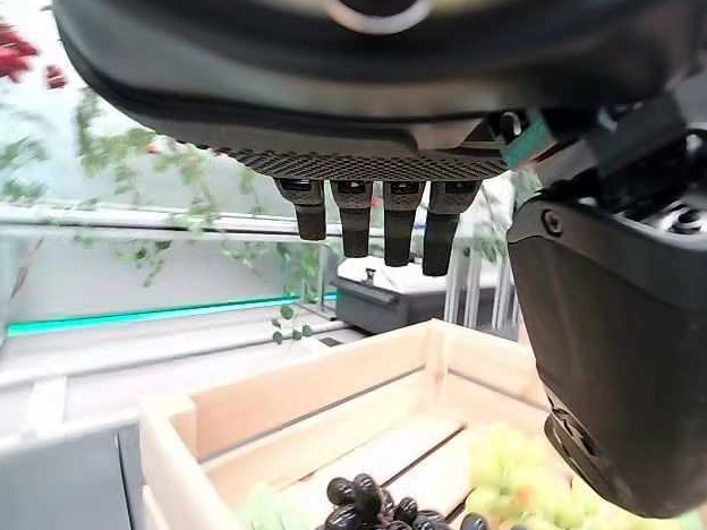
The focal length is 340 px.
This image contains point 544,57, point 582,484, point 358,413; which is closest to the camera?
point 544,57

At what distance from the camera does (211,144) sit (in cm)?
7.0

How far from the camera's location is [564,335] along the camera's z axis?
7.2 centimetres

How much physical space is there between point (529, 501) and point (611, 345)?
0.282m

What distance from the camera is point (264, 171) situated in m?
0.094

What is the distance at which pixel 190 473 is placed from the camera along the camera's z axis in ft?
0.626

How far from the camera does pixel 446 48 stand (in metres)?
0.045

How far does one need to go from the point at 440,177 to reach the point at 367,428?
13.74 inches

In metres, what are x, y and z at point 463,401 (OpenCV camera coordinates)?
(0.144, 0.178, 0.432)

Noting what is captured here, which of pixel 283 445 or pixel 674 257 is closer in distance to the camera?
pixel 674 257

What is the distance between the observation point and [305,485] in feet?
1.000

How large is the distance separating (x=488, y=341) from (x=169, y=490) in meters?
0.360

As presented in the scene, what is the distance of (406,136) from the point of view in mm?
62

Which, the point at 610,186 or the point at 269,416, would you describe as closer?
the point at 610,186

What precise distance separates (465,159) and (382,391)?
1.210 ft

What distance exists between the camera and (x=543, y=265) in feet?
0.230

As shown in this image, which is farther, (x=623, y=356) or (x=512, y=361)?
(x=512, y=361)

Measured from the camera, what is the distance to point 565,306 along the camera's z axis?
0.225 ft

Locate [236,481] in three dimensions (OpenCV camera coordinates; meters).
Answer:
(-0.099, 0.183, 0.287)

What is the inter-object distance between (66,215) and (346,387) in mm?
558

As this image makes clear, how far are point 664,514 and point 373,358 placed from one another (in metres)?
0.336

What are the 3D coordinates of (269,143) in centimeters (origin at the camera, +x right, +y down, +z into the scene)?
(-1.6, -2.4, 6.9)

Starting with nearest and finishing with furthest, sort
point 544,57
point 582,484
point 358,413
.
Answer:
1. point 544,57
2. point 582,484
3. point 358,413
